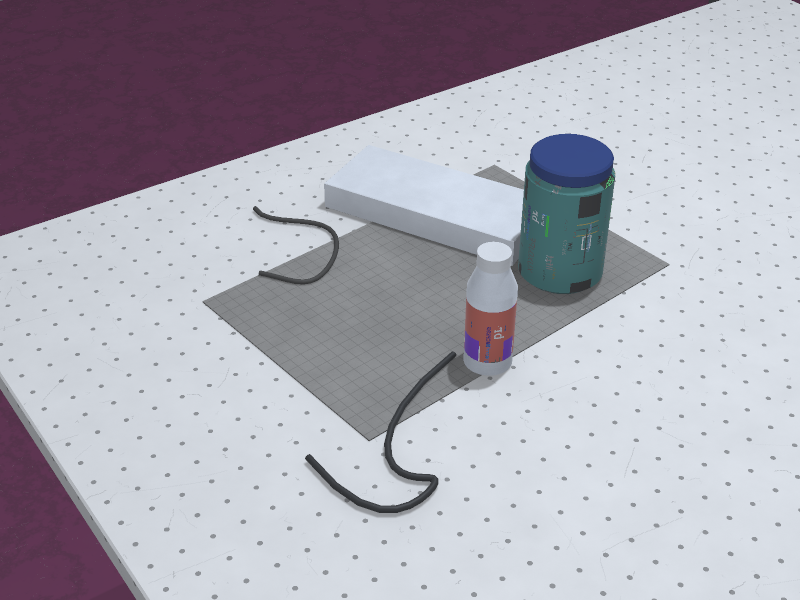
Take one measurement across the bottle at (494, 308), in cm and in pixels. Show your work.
True size ≈ 4.3 cm
Opposite edges: (466, 307), (515, 310)
Apparent size = sqrt((515 - 466)^2 + (310 - 307)^2) = 49 px
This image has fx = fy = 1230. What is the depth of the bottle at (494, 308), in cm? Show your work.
Depth = focal length * true size / apparent size = 1230 * 4.3 / 49 = 107.9 cm
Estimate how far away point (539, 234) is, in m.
1.184
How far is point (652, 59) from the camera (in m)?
1.635
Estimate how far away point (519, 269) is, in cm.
124.0
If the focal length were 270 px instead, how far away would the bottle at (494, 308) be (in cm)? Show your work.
Depth = focal length * true size / apparent size = 270 * 4.3 / 49 = 23.7 cm
